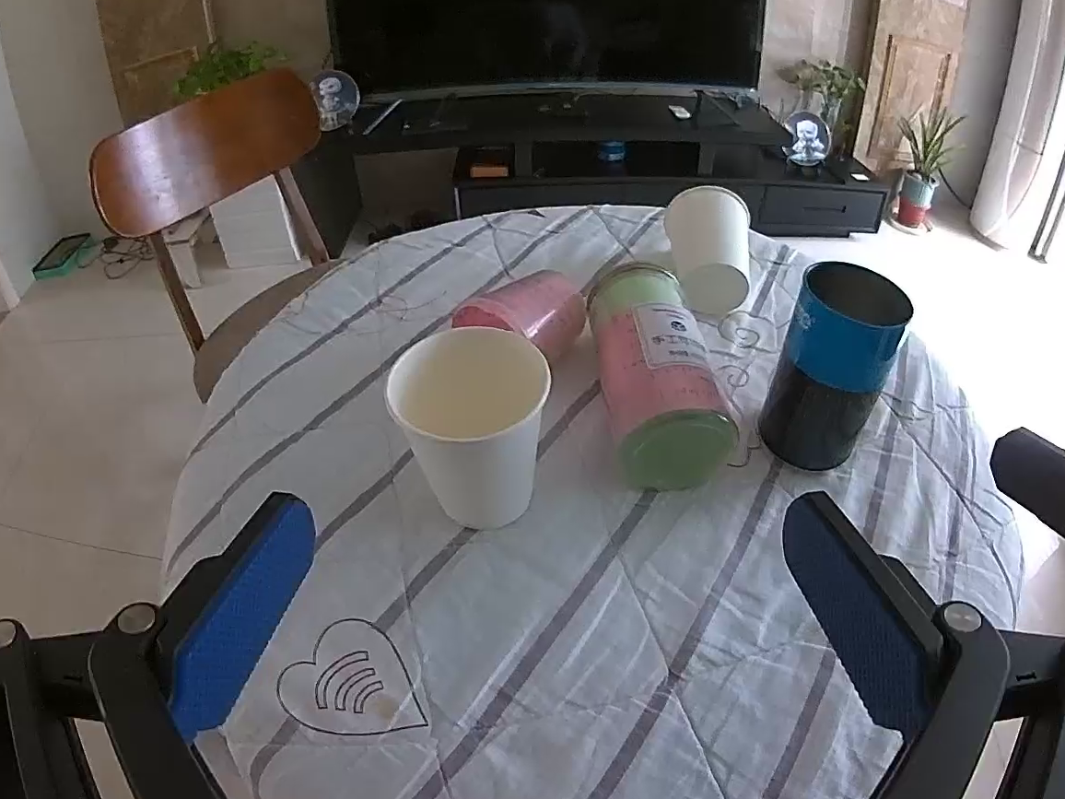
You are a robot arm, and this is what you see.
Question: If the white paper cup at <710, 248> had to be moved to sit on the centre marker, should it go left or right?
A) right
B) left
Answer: B) left

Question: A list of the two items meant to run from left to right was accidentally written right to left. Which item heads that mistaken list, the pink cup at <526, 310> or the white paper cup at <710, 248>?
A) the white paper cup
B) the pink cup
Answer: A) the white paper cup

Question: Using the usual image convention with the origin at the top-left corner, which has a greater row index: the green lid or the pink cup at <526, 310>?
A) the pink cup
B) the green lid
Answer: B) the green lid

